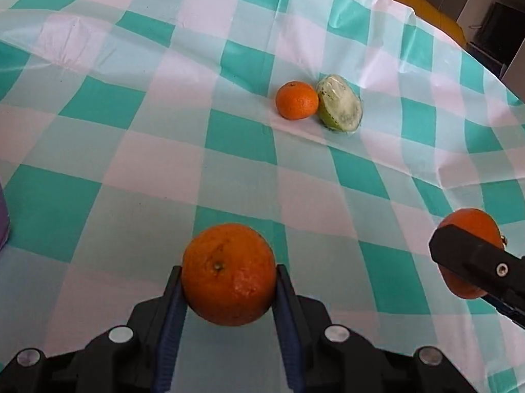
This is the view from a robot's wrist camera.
Query: Quick one: is the orange seen at [227, 271] under 10 mm wide? (yes/no)
Result: no
Query: Is it the plastic-wrapped pale green fruit seen at [339, 109] or the orange seen at [227, 271] that's farther from the camera?
Result: plastic-wrapped pale green fruit
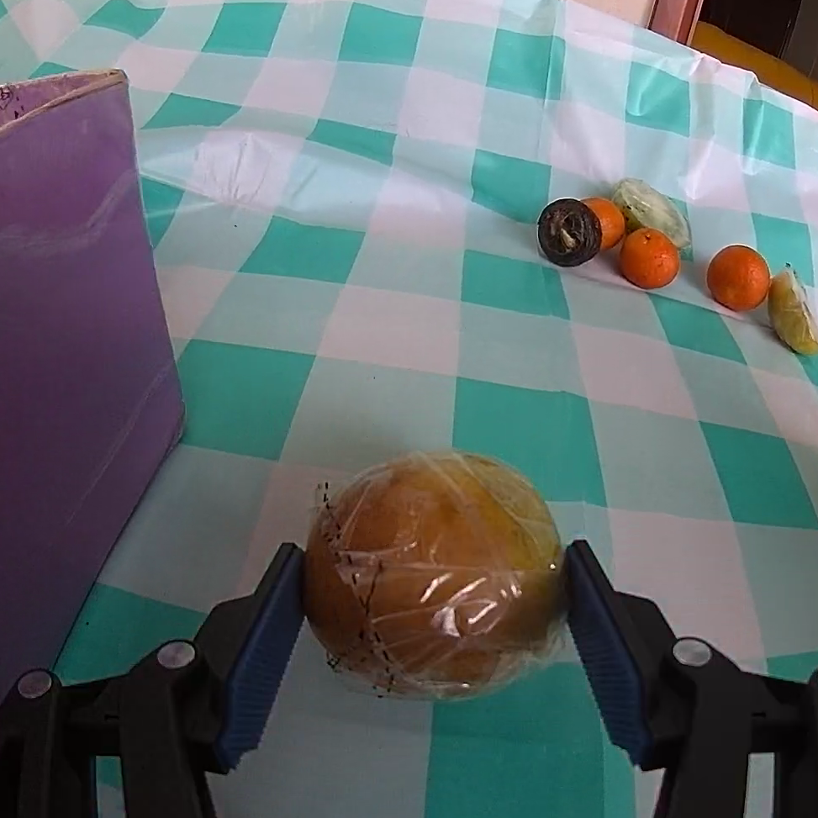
Query: Quick one: is the plastic-wrapped orange-brown fruit seen at [431, 571] under 20 mm wide? (yes/no)
Result: no
Query: Is it the plastic-wrapped orange-brown fruit seen at [431, 571] or the yellow slice seen at [786, 302] that's farther from the camera?
Result: yellow slice
